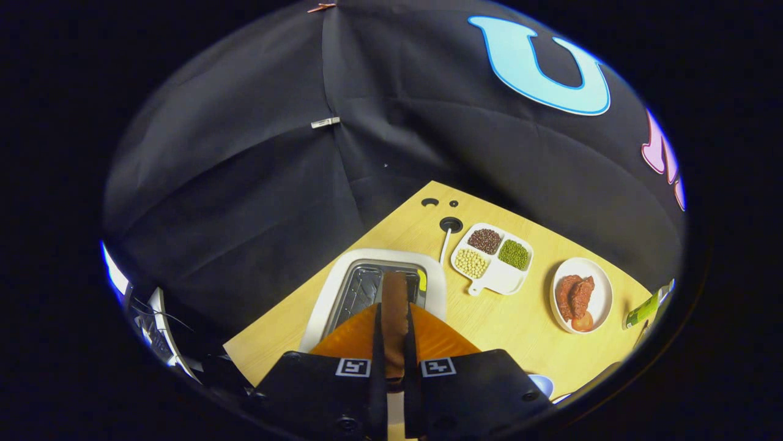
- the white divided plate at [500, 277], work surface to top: 0.8 inches.
